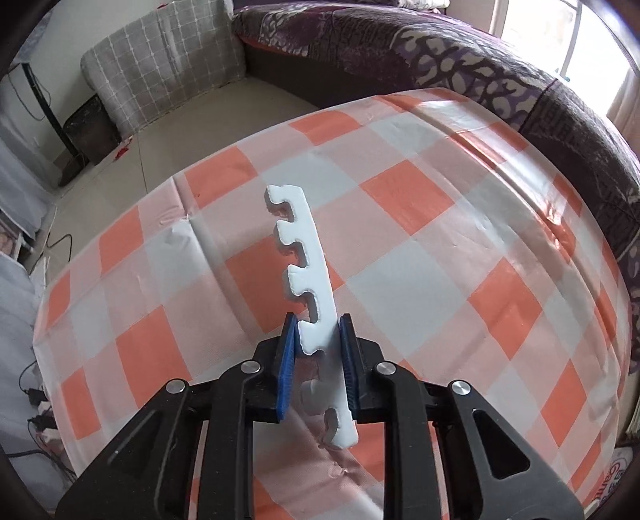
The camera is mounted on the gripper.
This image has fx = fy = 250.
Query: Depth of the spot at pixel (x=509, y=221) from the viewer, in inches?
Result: roughly 6.3 inches
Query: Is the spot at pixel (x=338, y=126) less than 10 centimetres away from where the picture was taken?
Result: no
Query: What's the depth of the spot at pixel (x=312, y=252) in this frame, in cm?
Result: roughly 12.9 centimetres
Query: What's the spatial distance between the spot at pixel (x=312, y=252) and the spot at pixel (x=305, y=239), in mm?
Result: roughly 8 millimetres
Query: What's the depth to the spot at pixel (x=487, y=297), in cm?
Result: roughly 13.9 centimetres
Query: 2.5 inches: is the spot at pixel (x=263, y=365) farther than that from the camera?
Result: yes
